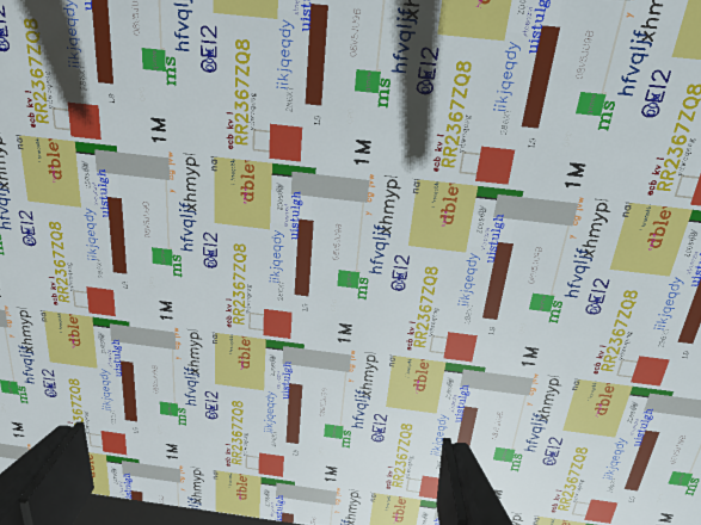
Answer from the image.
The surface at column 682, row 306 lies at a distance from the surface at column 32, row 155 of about 17.6 cm.
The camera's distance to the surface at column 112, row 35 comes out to 14.8 cm.
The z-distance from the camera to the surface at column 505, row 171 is 15.2 cm.
